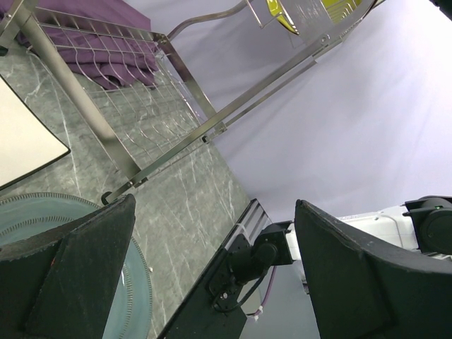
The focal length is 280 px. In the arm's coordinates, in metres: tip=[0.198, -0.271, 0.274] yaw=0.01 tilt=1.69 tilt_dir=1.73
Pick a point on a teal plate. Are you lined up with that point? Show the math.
Teal plate: at (27, 215)
Going straight down, the gripper lands at: (7, 324)
Offset right in the image ≈ -0.047 m (measured parallel to the ground, though from here the point appears right of the landing spot)
Offset up in the image ≈ 0.083 m
Image right, in the arm's axes = (cos(yaw), sin(yaw)) = (cos(0.01), sin(0.01)) = (1.000, 0.010)
Image up, in the arm's axes = (-sin(yaw), cos(yaw)) = (-0.010, 1.000)
Move = offset right * image right + offset up * image up = -0.047 * (1.000, 0.010) + 0.083 * (-0.010, 1.000) = (-0.048, 0.083) m
Goal = tip + move = (0.198, -0.271) + (-0.048, 0.083) = (0.150, -0.188) m
Length of the move = sqrt((-0.048)^2 + 0.083^2) = 0.096 m
Lined up (within 0.02 m)? 0.096 >= 0.02, so no
